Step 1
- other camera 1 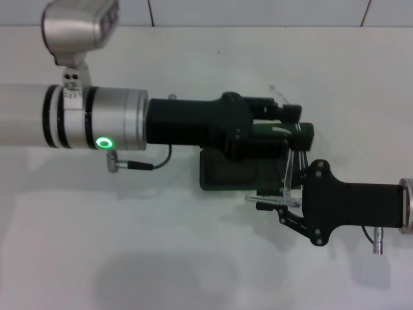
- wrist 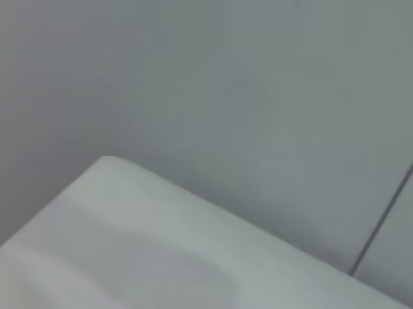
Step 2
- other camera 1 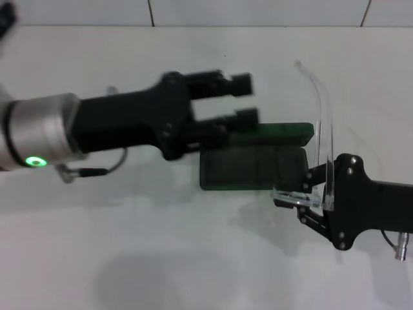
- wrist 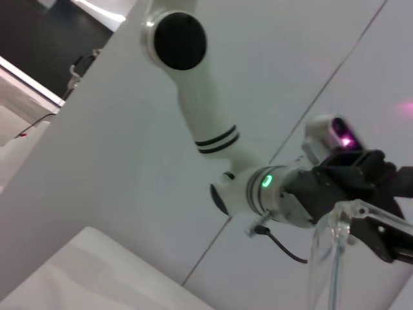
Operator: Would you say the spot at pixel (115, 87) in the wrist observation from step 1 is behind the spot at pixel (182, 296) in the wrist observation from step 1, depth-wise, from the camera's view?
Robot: Yes.
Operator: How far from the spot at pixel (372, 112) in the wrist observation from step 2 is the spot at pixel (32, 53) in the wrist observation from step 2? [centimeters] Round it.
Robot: 376 centimeters.
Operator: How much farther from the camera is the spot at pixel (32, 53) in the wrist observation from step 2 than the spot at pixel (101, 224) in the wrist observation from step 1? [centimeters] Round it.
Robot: 320 centimeters.
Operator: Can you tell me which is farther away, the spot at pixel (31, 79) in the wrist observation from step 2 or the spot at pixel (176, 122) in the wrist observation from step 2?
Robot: The spot at pixel (31, 79) in the wrist observation from step 2.
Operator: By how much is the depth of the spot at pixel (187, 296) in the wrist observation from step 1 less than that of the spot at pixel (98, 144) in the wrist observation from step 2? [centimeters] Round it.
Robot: 18 centimeters.
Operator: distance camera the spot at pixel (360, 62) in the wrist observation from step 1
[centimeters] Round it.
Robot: 71 centimeters.
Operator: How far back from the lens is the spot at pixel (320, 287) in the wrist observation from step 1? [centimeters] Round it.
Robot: 70 centimeters.
